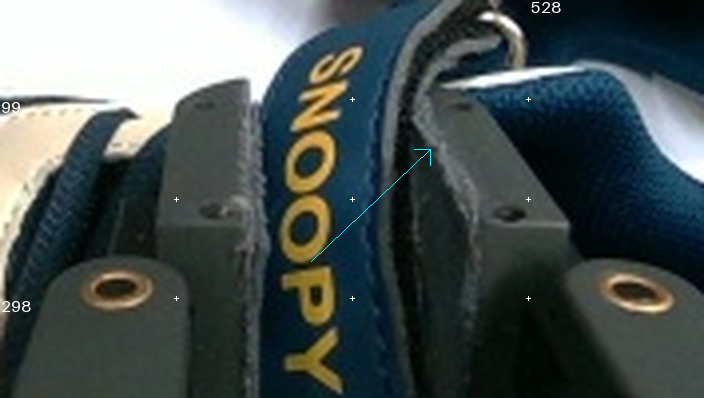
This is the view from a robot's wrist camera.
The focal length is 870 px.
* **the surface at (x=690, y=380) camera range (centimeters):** 6.6
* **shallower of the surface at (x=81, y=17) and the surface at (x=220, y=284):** surface at (x=220, y=284)
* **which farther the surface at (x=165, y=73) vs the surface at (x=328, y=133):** surface at (x=165, y=73)
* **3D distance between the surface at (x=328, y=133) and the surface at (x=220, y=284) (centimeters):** 2.2
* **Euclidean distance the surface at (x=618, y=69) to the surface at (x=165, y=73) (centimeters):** 12.6
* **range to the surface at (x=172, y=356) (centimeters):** 6.5
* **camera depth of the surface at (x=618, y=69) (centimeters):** 24.7
